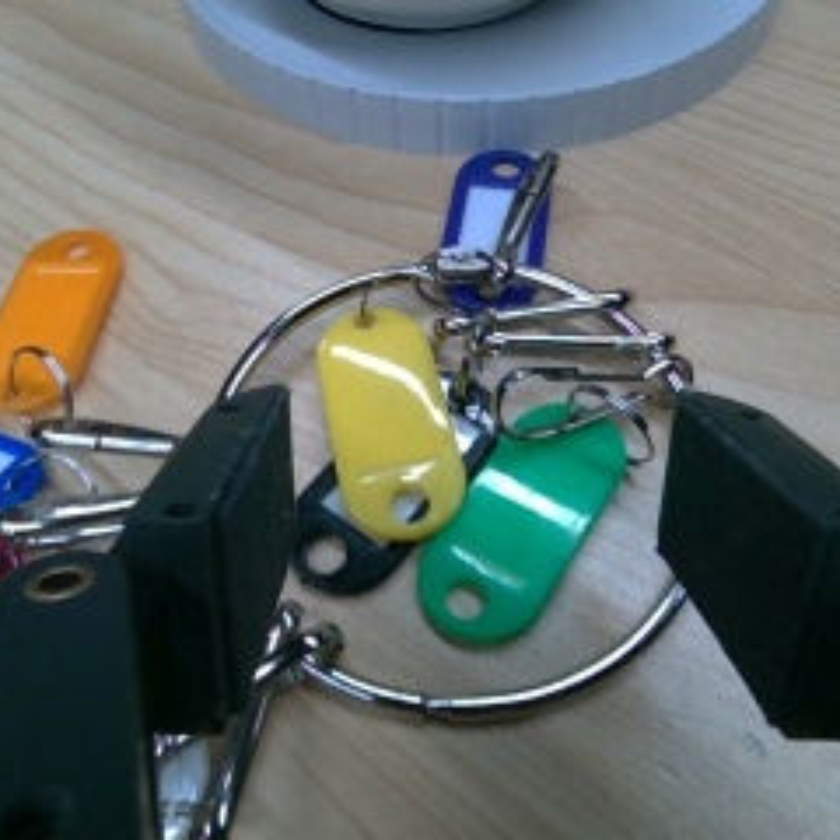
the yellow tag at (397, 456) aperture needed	0.021 metres
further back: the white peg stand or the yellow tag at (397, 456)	the white peg stand
